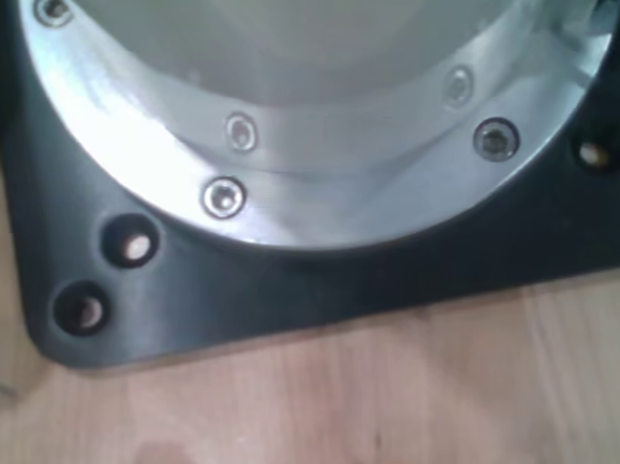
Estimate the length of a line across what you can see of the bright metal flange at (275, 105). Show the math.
Real size ~ 10.2 cm
Edge pixels: (53, 105), (576, 105)
Size in pixels = 576 - 53 = 523 px
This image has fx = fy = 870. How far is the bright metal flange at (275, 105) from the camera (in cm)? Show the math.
Depth = focal length * real size / size in pixels = 870 * 10.2 / 523 = 17.0 cm
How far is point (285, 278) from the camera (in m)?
0.176
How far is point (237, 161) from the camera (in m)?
0.168
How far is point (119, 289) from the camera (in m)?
0.179
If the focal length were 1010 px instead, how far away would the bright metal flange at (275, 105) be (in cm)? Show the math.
Depth = focal length * real size / size in pixels = 1010 * 10.2 / 523 = 19.7 cm
